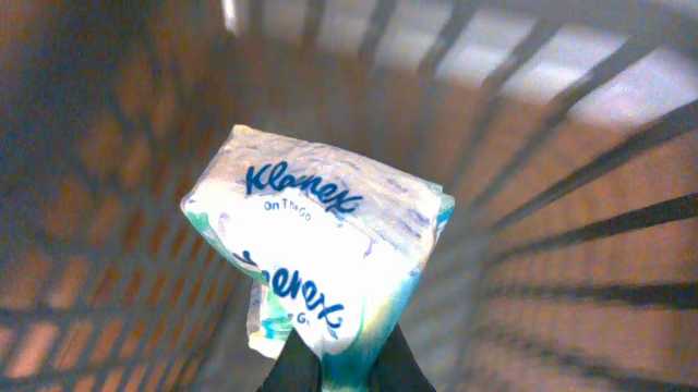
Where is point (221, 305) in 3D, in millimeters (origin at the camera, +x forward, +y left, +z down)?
(336, 122, 103)

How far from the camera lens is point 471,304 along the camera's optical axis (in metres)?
0.33

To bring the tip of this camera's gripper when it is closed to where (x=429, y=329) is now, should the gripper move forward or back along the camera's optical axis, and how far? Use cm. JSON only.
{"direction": "forward", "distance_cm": 23.1}

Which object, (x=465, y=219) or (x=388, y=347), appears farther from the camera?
(x=465, y=219)

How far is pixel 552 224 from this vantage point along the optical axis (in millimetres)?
237

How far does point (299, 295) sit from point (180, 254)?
0.23 m

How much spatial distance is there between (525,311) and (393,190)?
0.704 feet

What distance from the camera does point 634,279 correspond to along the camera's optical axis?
161mm

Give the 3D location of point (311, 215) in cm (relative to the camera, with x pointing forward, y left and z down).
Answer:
(6.6, 0.7, 0.3)

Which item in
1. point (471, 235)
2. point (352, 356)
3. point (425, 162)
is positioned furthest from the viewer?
point (471, 235)

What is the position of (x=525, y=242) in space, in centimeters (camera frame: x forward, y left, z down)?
(27.1, -13.4, 3.5)

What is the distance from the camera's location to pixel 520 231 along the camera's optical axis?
27.8cm

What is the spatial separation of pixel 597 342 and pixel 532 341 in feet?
0.17

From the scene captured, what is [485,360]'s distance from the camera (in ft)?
0.88

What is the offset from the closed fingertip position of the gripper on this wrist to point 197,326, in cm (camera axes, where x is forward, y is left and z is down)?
(21.4, 13.3, 8.0)

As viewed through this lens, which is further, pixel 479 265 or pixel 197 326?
pixel 479 265

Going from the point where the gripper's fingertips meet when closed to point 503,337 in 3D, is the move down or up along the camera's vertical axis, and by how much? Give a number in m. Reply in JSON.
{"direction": "down", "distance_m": 0.069}

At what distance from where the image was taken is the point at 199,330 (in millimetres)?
313

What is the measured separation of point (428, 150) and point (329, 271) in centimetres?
22.3

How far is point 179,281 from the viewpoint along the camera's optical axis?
27.4cm

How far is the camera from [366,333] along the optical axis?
2.67 inches

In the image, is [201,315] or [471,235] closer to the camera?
[201,315]

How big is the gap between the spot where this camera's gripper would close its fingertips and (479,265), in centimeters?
27.1

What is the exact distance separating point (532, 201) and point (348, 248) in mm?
233

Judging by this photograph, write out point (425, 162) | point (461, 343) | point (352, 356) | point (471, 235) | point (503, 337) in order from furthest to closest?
point (471, 235)
point (461, 343)
point (425, 162)
point (503, 337)
point (352, 356)

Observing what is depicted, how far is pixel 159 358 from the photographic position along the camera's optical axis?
0.28 metres
